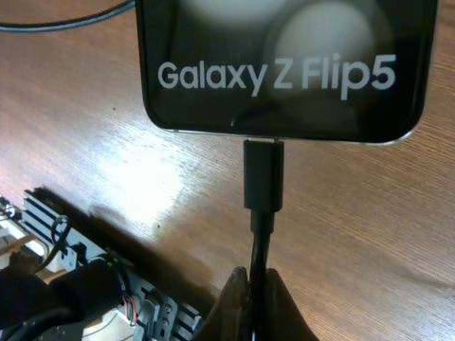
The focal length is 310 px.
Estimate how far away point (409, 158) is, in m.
0.241
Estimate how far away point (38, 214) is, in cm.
44.4
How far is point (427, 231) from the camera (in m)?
0.244
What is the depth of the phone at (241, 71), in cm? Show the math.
True size ≈ 6.9 cm
Endpoints: (141, 71), (427, 71)
Size in the image = 427 - 141 = 286 px
Distance = focal length × true size / size in the image = 310 × 6.9 / 286 = 7.5 cm
